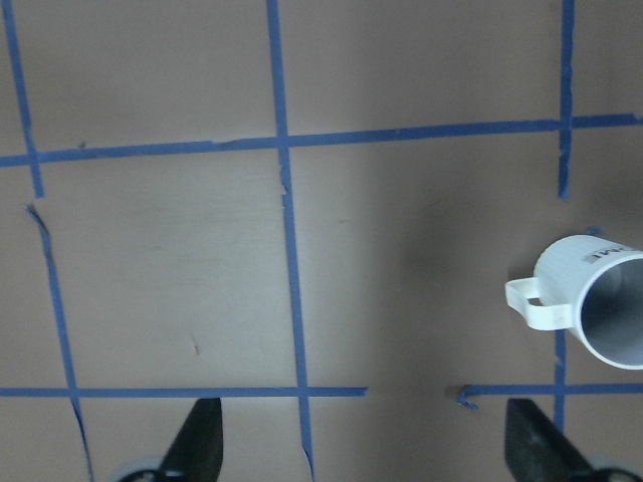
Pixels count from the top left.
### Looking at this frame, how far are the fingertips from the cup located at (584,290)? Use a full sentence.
Measured at the fingertips, my distance to the cup located at (584,290) is 9.0 in.

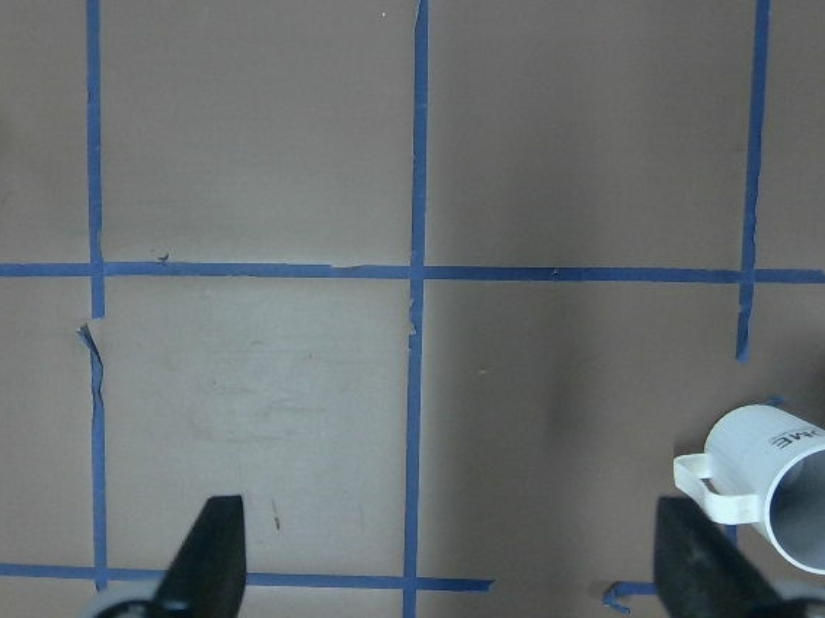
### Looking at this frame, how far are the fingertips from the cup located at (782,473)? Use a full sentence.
Measured at the fingertips, my distance to the cup located at (782,473) is 13.0 in.

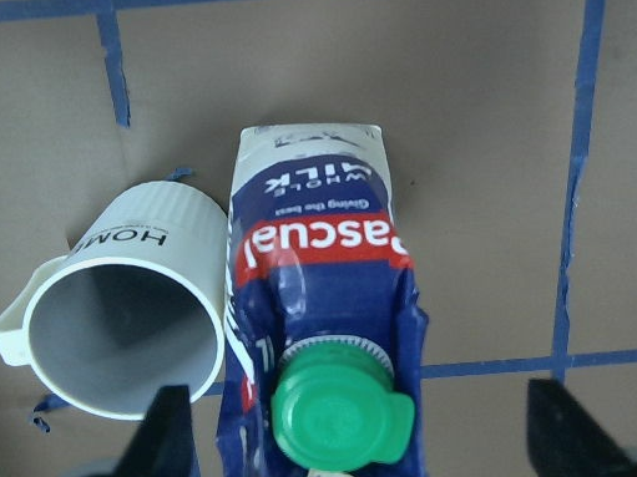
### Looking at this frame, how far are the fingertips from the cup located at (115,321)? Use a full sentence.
Measured at the fingertips, my distance to the cup located at (115,321) is 7.3 in.

